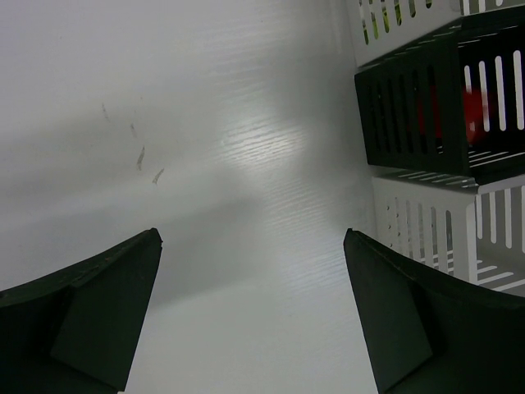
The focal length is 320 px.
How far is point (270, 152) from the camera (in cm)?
25.3
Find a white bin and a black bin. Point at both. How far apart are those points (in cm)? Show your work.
White bin: at (460, 227), depth ≈ 18.2 cm
Black bin: at (431, 119), depth ≈ 18.5 cm
Gap in the image plane ≈ 6.4 cm
Depth gap = 18.5 − 18.2 = 0.3 cm
Straight-line distance = √(gap in the image plane² + depth gap²) = √(6.4² + 0.3²) = 6.4 cm
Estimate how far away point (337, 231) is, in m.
0.275
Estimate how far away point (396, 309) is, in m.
0.093
